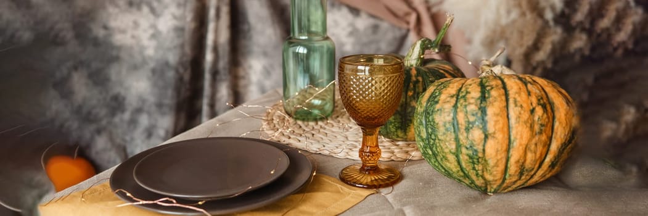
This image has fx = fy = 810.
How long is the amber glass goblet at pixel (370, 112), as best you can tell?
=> about 167 mm
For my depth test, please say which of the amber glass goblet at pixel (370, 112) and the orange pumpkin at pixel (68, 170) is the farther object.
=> the orange pumpkin
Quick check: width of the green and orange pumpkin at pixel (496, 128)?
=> about 192 mm
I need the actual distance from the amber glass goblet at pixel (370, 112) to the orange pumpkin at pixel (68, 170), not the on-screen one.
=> about 981 mm
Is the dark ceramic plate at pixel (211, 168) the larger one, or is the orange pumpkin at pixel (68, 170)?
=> the dark ceramic plate
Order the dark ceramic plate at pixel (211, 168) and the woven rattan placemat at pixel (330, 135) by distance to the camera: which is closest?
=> the dark ceramic plate
